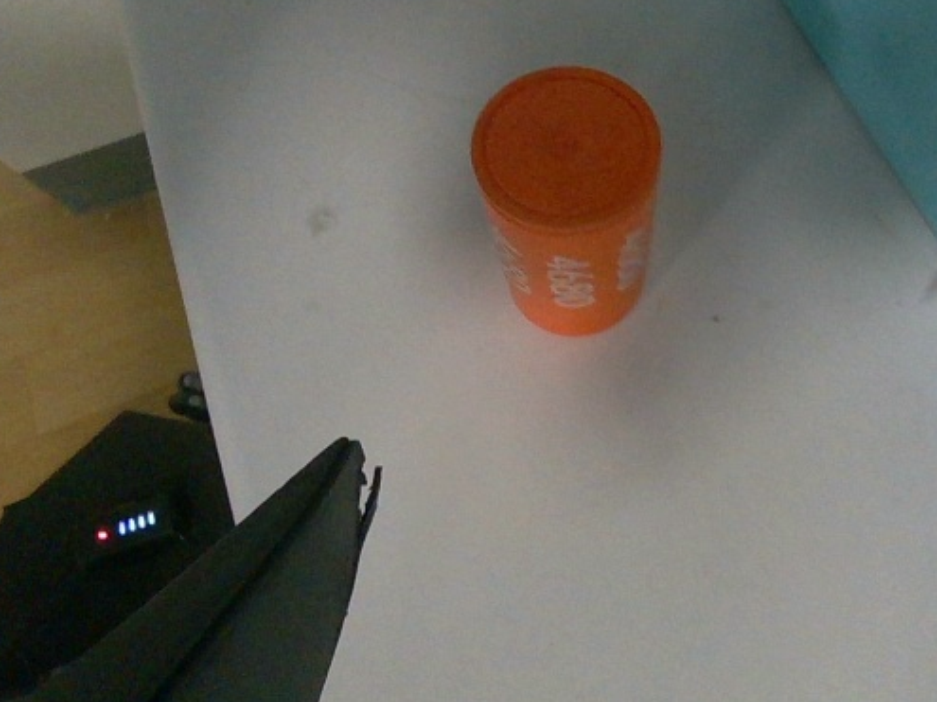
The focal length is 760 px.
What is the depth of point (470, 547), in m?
0.219
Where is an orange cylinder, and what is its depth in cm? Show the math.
Position in the image: (566, 142)
Edge pixels: (493, 223), (657, 175)
Size in pixels = sqrt((657 - 493)^2 + (223 - 175)^2) = 171 px
Actual size ≈ 4.0 cm
Distance = focal length * actual size / size in pixels = 760 * 4.0 / 171 = 17.8 cm
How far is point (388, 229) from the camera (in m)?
0.259
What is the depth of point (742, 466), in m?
0.230
